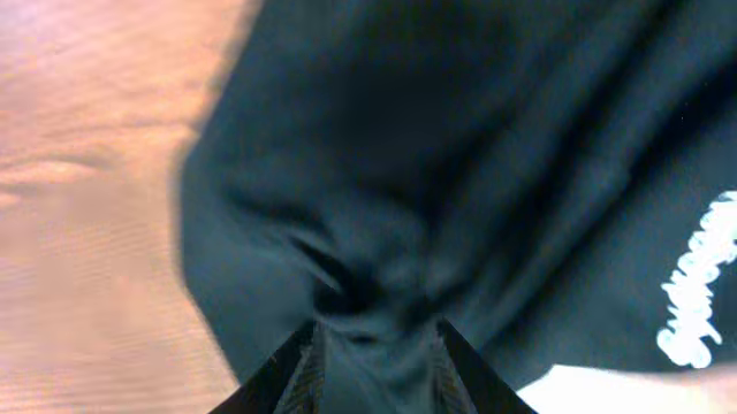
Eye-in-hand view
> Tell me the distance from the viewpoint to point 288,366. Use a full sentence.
The range from the camera to point 288,366 is 70 mm.
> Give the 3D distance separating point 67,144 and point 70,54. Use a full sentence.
In the real scene, point 67,144 and point 70,54 are separated by 49 mm, point to point.
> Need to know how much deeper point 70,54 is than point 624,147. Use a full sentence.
The depth of point 70,54 minus the depth of point 624,147 comes out to 64 mm.
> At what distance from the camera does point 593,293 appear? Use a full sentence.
Point 593,293 is at a depth of 140 mm.
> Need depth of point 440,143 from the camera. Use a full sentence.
In camera coordinates, point 440,143 has a depth of 159 mm.
